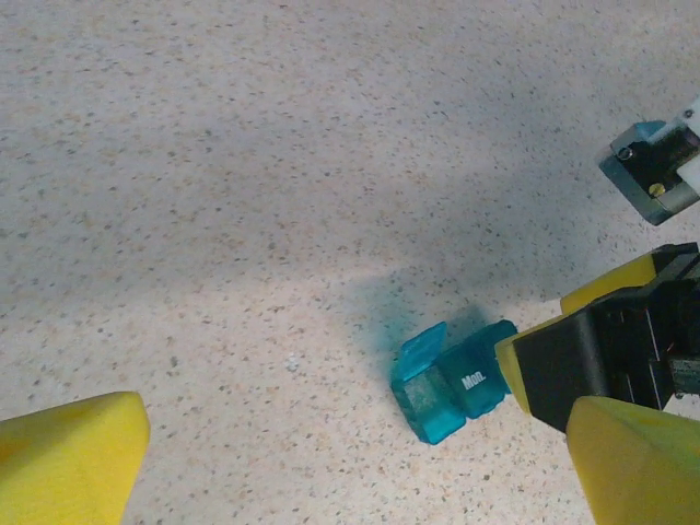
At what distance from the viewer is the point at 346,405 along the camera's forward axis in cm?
24.8

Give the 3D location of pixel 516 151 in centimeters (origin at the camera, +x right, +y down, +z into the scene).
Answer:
(13.1, -8.7, 33.2)

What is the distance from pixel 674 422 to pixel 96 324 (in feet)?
0.802

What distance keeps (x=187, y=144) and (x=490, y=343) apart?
8.79 inches

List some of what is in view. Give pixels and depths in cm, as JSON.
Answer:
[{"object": "pill box", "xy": [457, 382], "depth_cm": 24.4}]

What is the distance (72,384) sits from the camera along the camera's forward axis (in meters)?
0.215

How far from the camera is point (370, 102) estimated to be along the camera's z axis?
0.309 meters

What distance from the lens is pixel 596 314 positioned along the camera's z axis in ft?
0.546

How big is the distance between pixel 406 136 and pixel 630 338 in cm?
20.2

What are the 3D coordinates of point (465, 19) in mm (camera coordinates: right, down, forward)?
(98, -205, 357)

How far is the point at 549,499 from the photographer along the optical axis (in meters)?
0.263

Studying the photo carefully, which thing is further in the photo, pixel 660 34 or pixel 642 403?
pixel 660 34

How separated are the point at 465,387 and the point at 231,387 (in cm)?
13.2

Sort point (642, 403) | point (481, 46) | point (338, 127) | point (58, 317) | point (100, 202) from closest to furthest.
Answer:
1. point (642, 403)
2. point (58, 317)
3. point (100, 202)
4. point (338, 127)
5. point (481, 46)

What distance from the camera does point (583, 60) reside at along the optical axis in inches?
15.02

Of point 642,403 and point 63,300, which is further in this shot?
point 63,300

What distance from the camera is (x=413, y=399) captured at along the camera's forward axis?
238 millimetres

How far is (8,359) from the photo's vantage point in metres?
0.211
